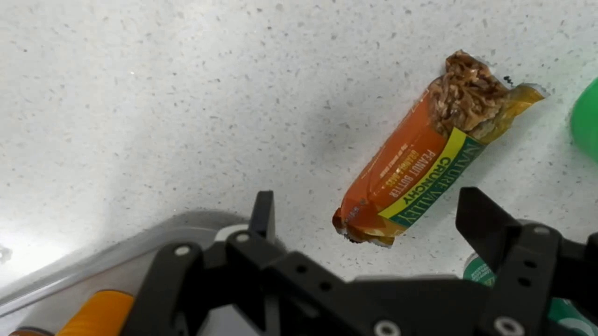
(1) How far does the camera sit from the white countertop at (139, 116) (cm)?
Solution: In this image, the depth of the white countertop at (139, 116) is roughly 20.9cm.
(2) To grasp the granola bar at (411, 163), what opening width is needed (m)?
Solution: Edge to edge, the granola bar at (411, 163) spans 0.043m.
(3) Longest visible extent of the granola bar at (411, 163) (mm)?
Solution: The estimate for the length of the granola bar at (411, 163) is 119mm.
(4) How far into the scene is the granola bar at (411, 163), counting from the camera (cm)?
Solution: The camera sees the granola bar at (411, 163) at a depth of 18.0cm.
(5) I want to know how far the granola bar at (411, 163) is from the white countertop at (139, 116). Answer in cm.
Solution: The granola bar at (411, 163) and the white countertop at (139, 116) are 16.2cm apart.
